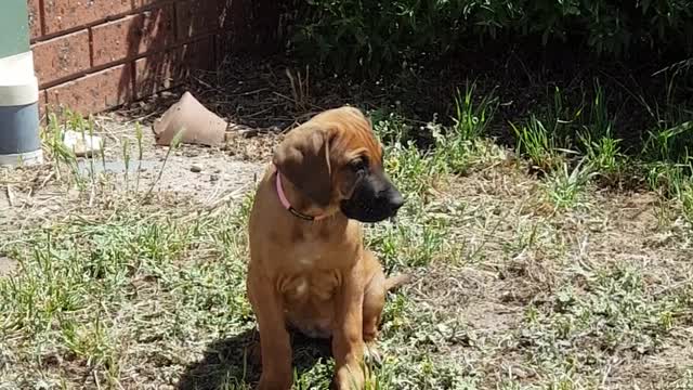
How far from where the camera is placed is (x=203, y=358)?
396 centimetres

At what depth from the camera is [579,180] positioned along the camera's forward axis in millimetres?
5289

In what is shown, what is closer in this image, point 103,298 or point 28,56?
point 103,298

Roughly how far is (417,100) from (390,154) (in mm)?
926

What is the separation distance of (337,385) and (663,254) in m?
1.69

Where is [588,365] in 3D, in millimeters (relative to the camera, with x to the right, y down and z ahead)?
(781, 551, 3979)

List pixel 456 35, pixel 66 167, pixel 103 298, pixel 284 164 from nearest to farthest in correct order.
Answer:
1. pixel 284 164
2. pixel 103 298
3. pixel 66 167
4. pixel 456 35

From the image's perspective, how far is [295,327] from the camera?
402cm

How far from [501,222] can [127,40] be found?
91.8 inches

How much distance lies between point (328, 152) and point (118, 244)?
56.2 inches

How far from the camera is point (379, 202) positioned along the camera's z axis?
3.43 meters

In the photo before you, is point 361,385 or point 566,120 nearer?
point 361,385

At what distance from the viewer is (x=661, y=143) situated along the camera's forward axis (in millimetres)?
5492

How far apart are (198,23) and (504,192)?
2.27 meters

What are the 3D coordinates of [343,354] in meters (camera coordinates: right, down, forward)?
(-0.01, 0.48, 3.69)

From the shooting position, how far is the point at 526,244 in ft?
15.6

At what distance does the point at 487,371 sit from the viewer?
3.93m

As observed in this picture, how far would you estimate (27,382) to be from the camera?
3766 mm

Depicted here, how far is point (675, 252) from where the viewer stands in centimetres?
477

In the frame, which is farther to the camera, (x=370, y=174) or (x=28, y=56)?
(x=28, y=56)

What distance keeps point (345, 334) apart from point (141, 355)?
72 centimetres

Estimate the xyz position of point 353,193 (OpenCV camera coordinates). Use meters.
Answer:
(0.02, 0.00, 3.46)

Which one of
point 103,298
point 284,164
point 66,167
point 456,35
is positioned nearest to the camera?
point 284,164
